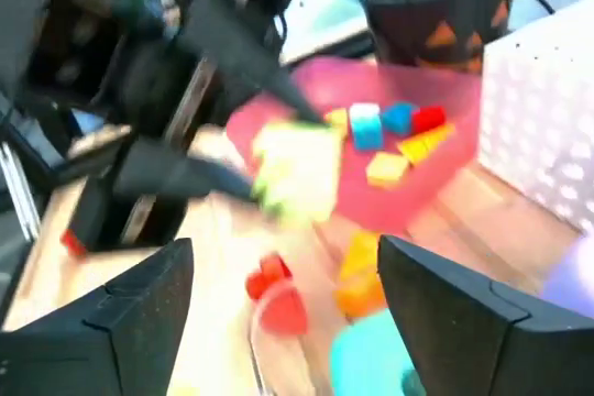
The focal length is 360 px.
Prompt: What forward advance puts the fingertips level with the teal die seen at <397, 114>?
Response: The forward distance from the fingertips along the gripper's axis to the teal die seen at <397, 114> is 33.4 centimeters.

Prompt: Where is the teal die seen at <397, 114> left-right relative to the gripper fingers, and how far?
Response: The lateral shift required before the jaws line up with the teal die seen at <397, 114> is 15.0 centimeters right.

